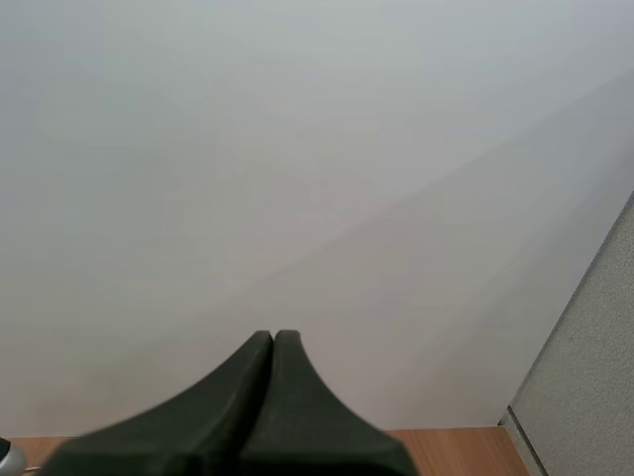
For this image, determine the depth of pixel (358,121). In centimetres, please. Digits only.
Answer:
36.0
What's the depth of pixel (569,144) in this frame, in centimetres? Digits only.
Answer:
39.3
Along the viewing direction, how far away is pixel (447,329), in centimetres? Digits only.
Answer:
52.8
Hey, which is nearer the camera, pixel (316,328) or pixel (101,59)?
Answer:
pixel (101,59)
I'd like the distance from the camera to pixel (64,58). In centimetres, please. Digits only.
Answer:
30.8
